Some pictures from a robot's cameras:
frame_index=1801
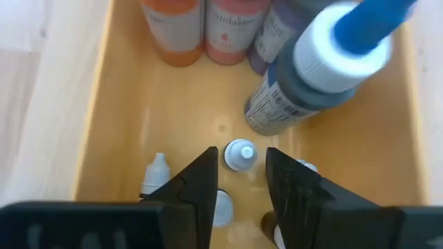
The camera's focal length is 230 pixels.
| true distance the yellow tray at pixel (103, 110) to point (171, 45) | 0.06 m. |
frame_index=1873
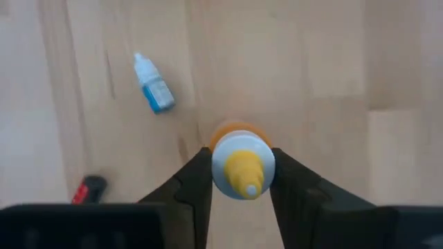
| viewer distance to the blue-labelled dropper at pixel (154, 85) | 0.17 m. |
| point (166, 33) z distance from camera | 0.18 m. |
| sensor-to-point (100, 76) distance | 0.18 m. |
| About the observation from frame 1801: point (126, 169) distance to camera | 0.14 m. |
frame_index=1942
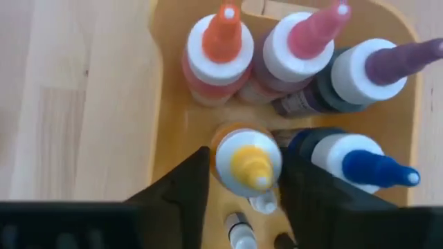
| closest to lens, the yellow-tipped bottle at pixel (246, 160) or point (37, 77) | The yellow-tipped bottle at pixel (246, 160). |
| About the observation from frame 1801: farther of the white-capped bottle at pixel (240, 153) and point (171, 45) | Point (171, 45). |
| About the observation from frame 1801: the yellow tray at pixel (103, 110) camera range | 0.11 m. |
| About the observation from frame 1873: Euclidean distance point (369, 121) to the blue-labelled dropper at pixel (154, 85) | 0.18 m. |
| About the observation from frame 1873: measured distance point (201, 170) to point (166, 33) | 0.14 m. |
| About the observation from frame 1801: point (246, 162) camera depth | 0.12 m. |
